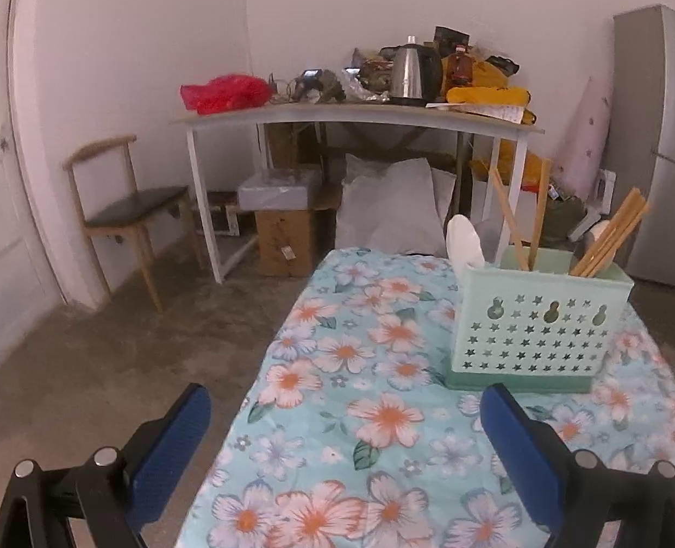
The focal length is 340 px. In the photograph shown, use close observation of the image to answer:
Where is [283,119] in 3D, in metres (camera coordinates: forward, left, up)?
(0.945, 0.166, 0.477)

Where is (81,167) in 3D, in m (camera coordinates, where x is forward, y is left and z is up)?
(1.058, 1.080, 0.473)

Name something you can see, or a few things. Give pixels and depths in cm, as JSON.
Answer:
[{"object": "cluttered white desk", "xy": [342, 119], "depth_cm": 89.5}, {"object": "white spoon", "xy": [465, 242], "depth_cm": 28.1}]

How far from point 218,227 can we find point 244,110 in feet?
3.138

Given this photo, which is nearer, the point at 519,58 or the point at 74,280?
the point at 74,280

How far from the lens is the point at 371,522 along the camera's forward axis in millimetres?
197

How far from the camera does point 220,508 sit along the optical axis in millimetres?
210

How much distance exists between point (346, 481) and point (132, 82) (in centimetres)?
177.4

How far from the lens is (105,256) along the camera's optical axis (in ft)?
4.135

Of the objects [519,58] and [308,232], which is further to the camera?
[519,58]

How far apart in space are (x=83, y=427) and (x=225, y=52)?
2206 millimetres

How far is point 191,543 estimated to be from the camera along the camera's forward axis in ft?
0.587

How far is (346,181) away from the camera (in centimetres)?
133.7

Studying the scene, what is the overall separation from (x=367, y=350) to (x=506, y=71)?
1858 millimetres

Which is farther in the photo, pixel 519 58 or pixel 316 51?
pixel 316 51

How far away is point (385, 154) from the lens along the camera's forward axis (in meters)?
1.674

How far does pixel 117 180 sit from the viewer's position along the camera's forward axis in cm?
126.5

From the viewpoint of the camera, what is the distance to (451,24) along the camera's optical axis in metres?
1.504
